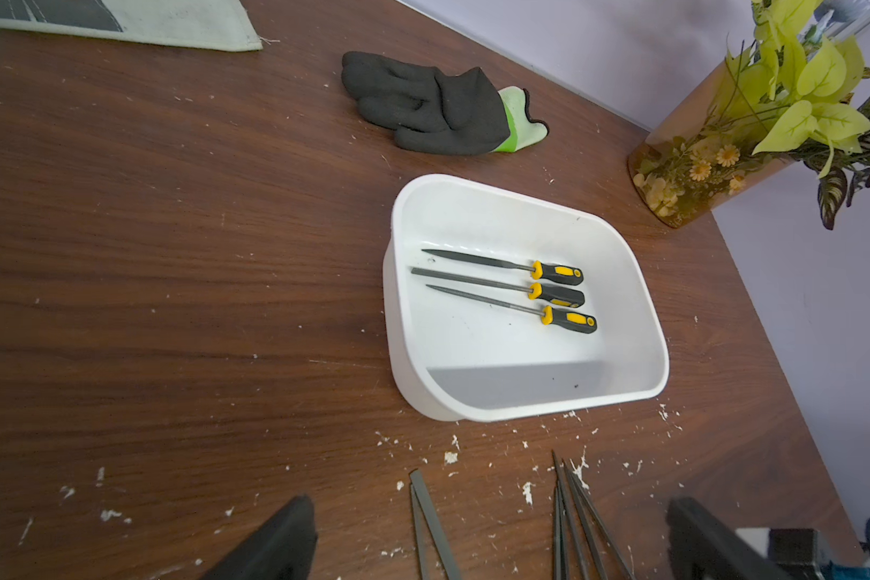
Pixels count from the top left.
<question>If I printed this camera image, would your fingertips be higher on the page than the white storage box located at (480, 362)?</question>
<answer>no</answer>
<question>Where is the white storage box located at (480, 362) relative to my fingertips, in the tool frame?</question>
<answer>0.5 cm to the left, 8.6 cm down, 17.7 cm forward</answer>
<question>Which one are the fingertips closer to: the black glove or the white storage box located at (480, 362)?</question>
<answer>the white storage box</answer>
